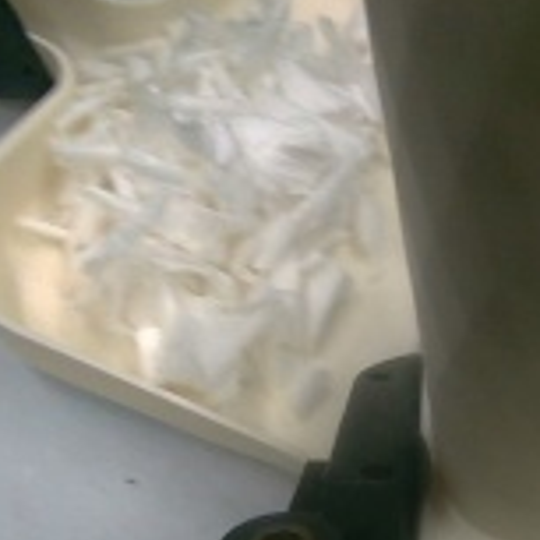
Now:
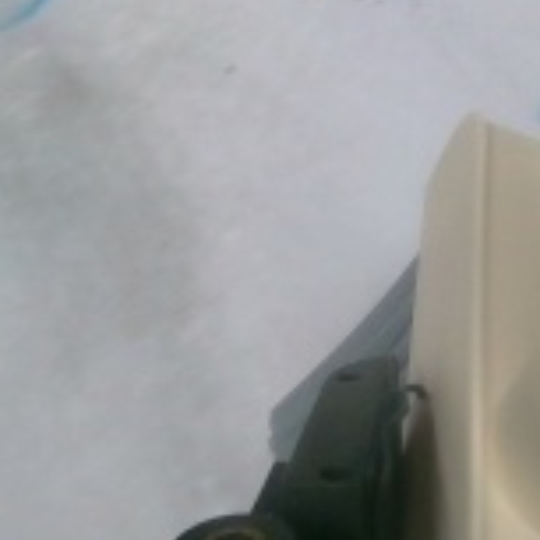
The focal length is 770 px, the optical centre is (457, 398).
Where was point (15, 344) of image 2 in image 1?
out of view
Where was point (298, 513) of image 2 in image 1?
on the gripper
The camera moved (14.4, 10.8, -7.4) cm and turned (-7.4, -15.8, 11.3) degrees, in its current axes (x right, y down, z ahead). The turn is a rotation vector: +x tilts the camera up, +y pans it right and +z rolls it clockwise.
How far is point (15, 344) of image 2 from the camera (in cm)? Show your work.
Match in image 1: out of view, so can't triangulate
Depth by eye: about 20.2 cm
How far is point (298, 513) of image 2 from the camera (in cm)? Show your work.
Match in image 1: it moves with the camera, so can't triangulate
Depth by eye: about 7.4 cm
